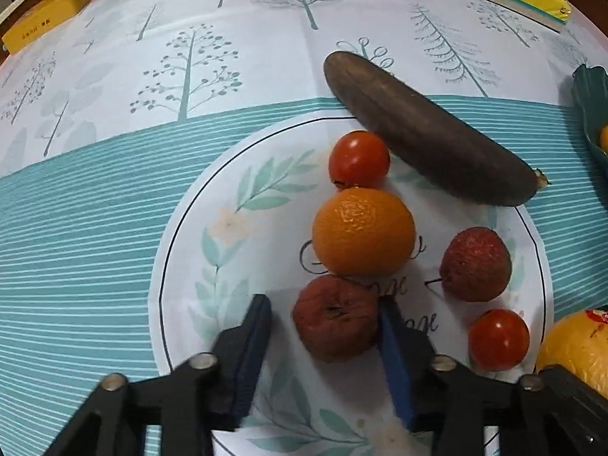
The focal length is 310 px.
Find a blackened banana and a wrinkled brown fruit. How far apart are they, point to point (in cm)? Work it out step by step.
Blackened banana: pixel (430, 137), depth: about 13.1 cm
Wrinkled brown fruit: pixel (335, 326), depth: about 10.4 cm
Gap across the image: about 8.8 cm
Depth gap = 13.1 - 10.4 = 2.7 cm
Distance = sqrt(gap across the image^2 + depth gap^2) = sqrt(8.8^2 + 2.7^2) = 9.2 cm
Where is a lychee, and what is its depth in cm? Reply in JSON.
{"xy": [474, 266], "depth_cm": 11.1}
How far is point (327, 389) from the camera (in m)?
0.115
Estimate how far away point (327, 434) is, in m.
0.107
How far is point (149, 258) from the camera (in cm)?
13.6
